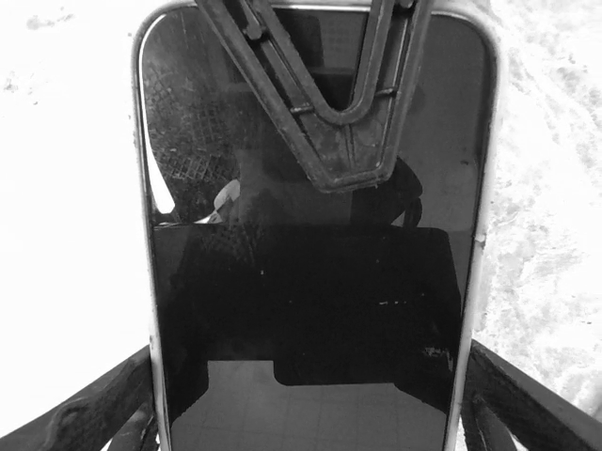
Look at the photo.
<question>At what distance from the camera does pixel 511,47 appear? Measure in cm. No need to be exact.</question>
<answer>Around 30 cm.</answer>
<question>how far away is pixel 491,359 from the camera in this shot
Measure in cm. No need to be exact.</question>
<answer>Around 8 cm.</answer>
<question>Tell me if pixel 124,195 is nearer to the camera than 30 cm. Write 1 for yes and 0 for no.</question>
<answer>1</answer>
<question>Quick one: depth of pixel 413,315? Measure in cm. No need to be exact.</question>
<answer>Around 9 cm.</answer>
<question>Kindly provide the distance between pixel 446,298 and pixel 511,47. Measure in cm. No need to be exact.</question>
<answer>Around 29 cm.</answer>
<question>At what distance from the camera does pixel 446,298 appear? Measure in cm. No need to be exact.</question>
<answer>Around 9 cm.</answer>
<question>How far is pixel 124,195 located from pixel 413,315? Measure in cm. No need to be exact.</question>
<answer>Around 20 cm.</answer>
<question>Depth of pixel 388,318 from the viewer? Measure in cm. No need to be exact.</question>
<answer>Around 9 cm.</answer>
